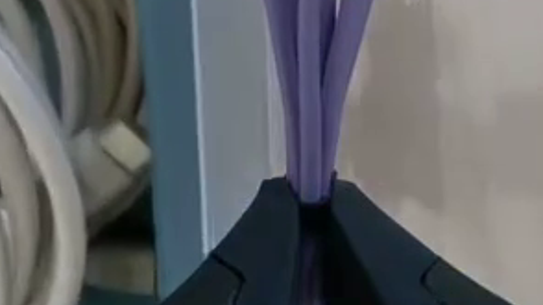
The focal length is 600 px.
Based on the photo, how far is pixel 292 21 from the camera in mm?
94

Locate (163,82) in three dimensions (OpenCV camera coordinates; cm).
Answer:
(-2.7, -1.7, 14.5)

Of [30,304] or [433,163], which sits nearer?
[30,304]

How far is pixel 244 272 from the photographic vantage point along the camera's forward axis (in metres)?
0.072

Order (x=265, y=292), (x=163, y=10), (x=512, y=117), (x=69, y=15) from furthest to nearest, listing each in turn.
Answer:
(x=512, y=117)
(x=69, y=15)
(x=163, y=10)
(x=265, y=292)

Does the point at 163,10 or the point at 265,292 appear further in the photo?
the point at 163,10

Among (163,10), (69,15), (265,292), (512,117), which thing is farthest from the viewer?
(512,117)

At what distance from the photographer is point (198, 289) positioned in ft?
0.222

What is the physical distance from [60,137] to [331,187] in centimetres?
7.0

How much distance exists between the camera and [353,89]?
207 mm

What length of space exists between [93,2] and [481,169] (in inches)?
5.39

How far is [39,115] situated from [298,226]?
74 mm

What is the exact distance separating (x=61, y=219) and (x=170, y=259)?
2.8 centimetres

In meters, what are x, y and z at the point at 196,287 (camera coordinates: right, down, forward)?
(-0.008, 0.015, 0.068)

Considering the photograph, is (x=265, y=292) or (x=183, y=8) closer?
(x=265, y=292)

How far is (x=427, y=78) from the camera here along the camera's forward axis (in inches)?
7.93

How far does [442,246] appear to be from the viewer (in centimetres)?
20.9

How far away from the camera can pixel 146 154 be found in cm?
15.9

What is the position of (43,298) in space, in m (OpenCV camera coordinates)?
(-0.059, 0.037, 0.155)

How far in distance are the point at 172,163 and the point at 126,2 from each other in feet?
0.210

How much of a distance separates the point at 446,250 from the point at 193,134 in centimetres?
10.3

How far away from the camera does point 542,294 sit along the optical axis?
0.204 meters

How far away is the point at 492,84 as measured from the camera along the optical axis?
0.197 meters
